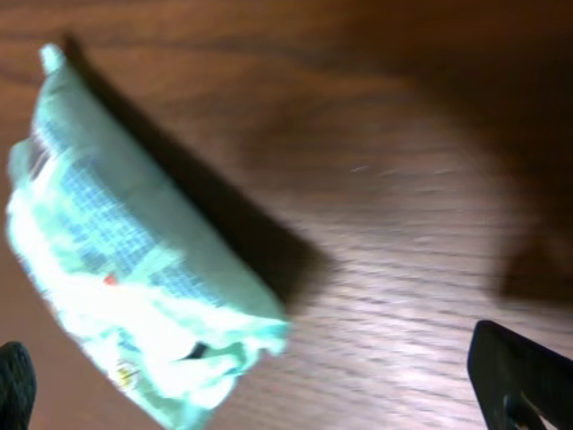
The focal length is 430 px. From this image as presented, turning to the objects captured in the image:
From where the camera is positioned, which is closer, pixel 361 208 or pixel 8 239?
pixel 361 208

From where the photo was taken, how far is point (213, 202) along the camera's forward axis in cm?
14.0

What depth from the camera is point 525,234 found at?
4.16 inches

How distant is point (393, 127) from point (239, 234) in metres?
0.06

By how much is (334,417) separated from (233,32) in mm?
122

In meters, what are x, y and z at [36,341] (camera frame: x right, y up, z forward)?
(-0.127, -0.064, 0.207)

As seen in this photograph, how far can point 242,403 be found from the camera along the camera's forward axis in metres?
0.16

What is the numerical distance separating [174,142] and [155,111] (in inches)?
0.48

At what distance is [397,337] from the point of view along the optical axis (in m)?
0.12

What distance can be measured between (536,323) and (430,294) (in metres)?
0.02

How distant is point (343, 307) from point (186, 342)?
0.05 m

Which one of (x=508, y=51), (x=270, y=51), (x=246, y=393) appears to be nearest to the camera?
(x=508, y=51)

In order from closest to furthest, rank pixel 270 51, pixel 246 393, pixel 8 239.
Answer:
1. pixel 270 51
2. pixel 246 393
3. pixel 8 239

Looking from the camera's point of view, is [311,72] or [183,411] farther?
[183,411]

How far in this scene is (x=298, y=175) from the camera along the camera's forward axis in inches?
4.93

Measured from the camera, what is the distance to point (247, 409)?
156 mm

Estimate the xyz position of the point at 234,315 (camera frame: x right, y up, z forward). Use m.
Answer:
(-0.014, -0.028, 0.118)

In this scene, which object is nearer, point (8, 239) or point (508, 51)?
point (508, 51)

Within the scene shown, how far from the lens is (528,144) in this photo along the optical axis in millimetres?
101

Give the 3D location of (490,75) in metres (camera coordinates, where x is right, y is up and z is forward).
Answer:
(0.045, 0.031, 0.101)

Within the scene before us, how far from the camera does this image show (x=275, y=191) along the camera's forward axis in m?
0.13

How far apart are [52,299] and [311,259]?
0.09 metres

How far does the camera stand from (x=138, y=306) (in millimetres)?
126
